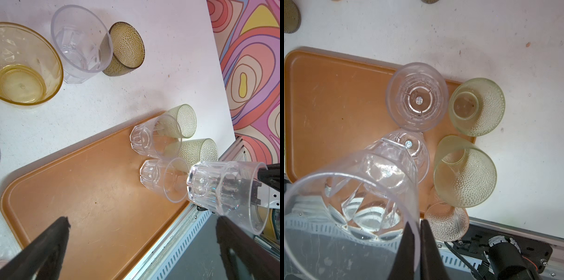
What forward distance along the gripper's pointing direction separates the fingertips from the amber tumbler at (14, 63)?
Answer: roughly 19.2 cm
State the lateral offset of the amber tumbler at (14, 63) with respect to the gripper tips.
Answer: 18.5 cm to the left
As seen by the hand camera, should the hand move up or down to line up on the amber tumbler at (14, 63)?
Answer: up
